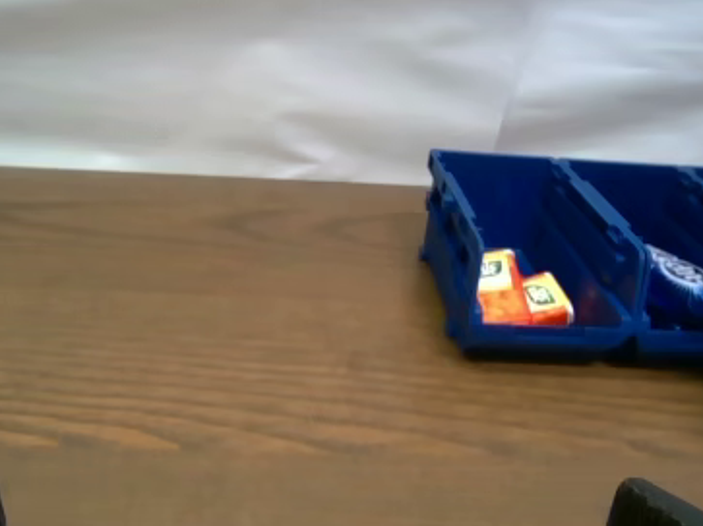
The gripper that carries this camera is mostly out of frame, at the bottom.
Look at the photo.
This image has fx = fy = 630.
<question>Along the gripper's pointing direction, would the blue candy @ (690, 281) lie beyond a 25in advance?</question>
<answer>nope</answer>
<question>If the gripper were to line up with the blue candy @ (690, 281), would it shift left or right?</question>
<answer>right</answer>
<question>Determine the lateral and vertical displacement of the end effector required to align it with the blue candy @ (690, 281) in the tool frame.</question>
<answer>right: 9.2in; down: 4.0in</answer>
